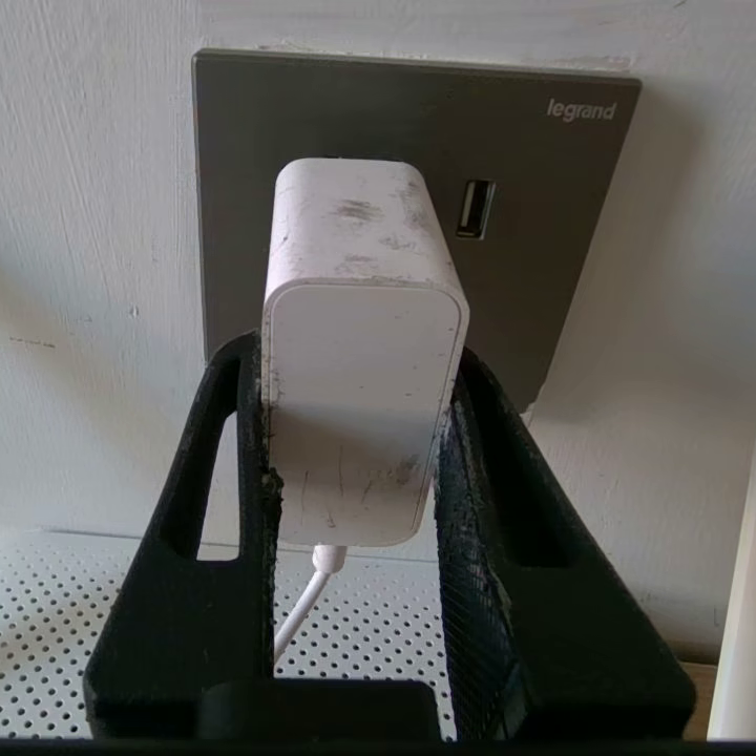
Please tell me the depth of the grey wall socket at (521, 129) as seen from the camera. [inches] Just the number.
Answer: 5.2
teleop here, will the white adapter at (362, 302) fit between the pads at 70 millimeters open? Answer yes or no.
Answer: yes
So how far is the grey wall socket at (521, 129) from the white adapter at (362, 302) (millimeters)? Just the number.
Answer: 63
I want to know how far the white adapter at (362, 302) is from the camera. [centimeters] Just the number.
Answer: 9.7
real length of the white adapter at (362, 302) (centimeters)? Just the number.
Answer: 7.1
